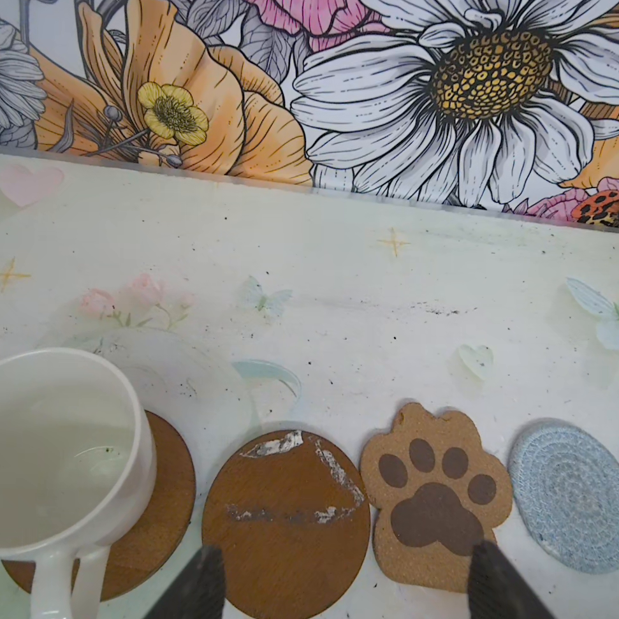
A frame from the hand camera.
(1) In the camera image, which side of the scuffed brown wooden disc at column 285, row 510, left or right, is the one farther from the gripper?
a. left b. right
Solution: a
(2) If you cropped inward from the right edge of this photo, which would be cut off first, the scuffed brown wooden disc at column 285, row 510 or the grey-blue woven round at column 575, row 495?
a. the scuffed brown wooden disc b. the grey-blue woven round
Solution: b
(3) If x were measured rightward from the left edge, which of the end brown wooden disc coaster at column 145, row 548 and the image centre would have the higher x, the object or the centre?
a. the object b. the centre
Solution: b
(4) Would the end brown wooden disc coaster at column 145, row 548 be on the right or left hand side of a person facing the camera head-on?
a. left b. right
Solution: b
